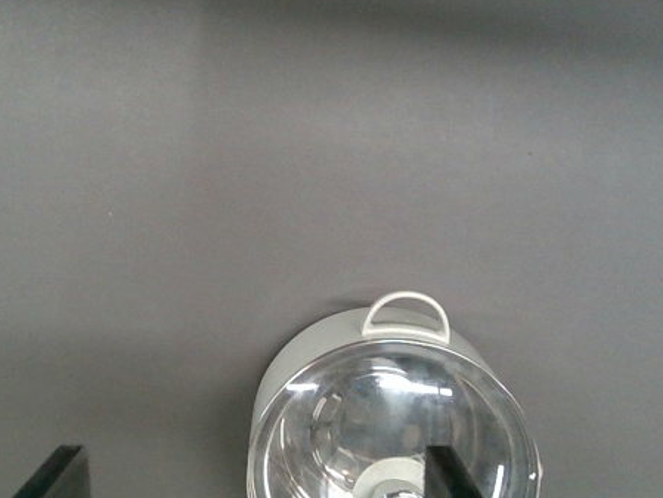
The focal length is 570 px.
Estimate how far from the lens the spot at (363, 280) is. Answer: That's 0.583 metres.
Camera distance of the spot at (102, 445)? Answer: 0.581 metres or so.
Find the depth of the spot at (207, 39). Answer: It's about 0.552 metres away.
Checking: how far is the spot at (578, 430) from my camera right now? Answer: 0.613 metres.
Range to the spot at (470, 306)? Answer: It's about 0.593 metres away.
What's the distance to the spot at (65, 414) from the camera position? Answer: About 0.575 metres from the camera.
